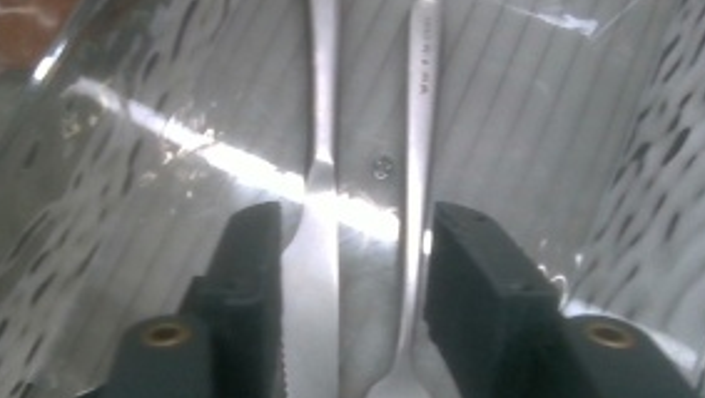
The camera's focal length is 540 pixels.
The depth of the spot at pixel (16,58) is 131 mm.
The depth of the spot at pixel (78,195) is 148 mm.
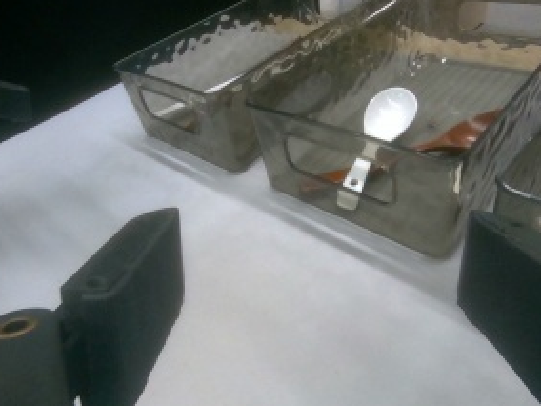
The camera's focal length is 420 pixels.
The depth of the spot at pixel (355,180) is 298 mm.
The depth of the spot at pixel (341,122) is 380 mm.
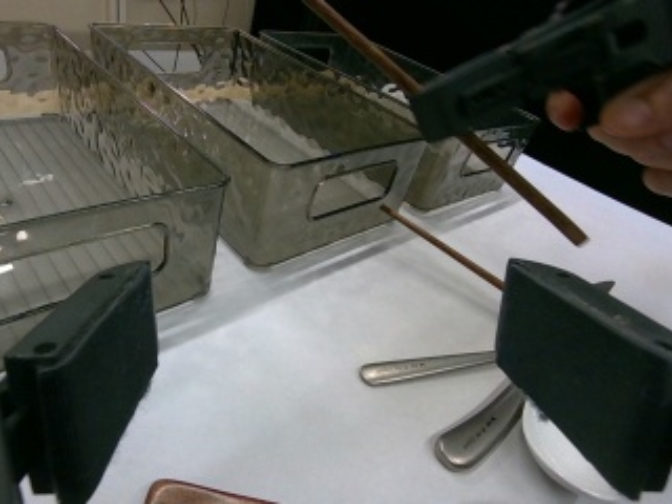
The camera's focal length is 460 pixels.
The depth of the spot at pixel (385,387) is 244 mm.
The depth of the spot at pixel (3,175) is 291 mm.
